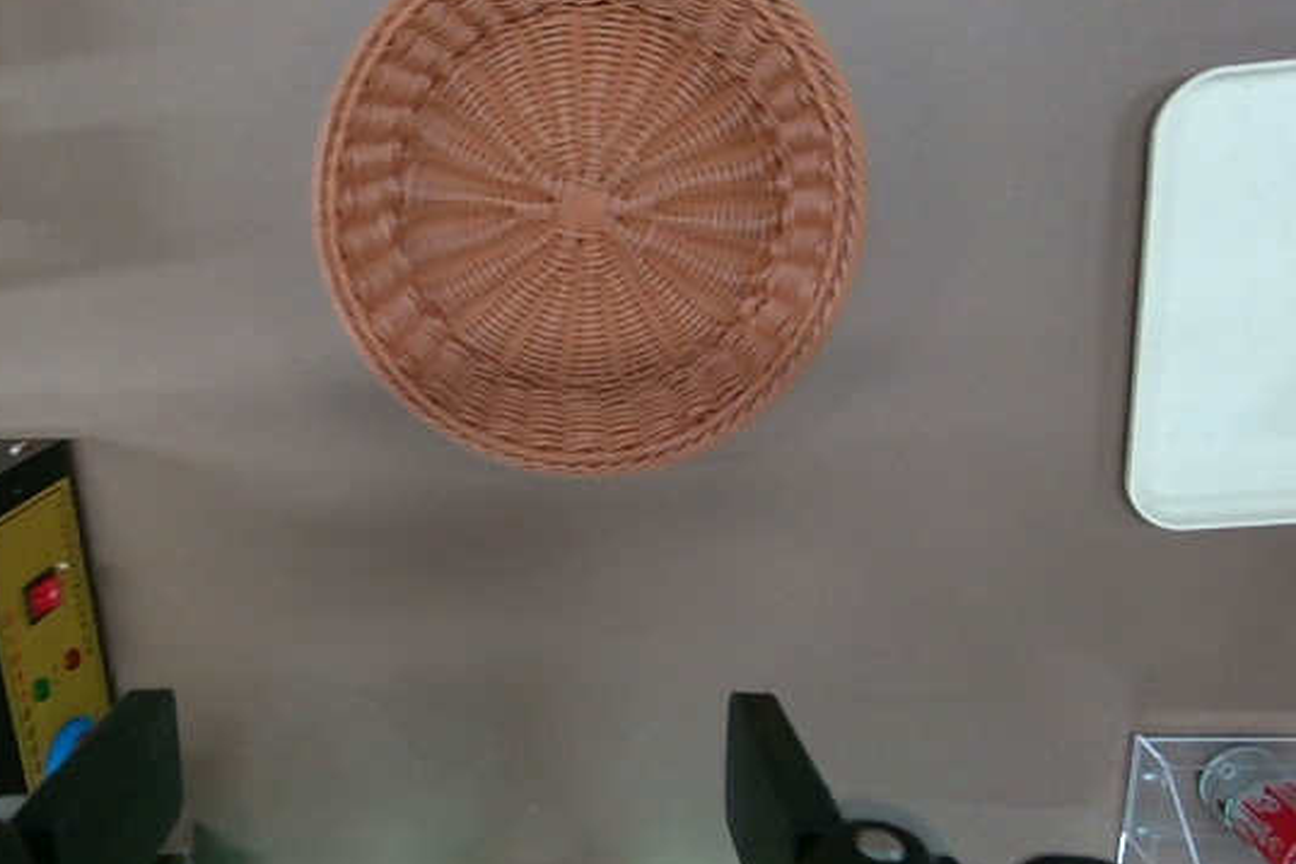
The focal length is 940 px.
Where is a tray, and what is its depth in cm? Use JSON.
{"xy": [1224, 298], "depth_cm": 53.4}
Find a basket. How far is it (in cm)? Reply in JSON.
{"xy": [587, 196], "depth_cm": 53.9}
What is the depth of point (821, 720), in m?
0.63
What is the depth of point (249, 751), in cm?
67.1
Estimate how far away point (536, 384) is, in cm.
56.6
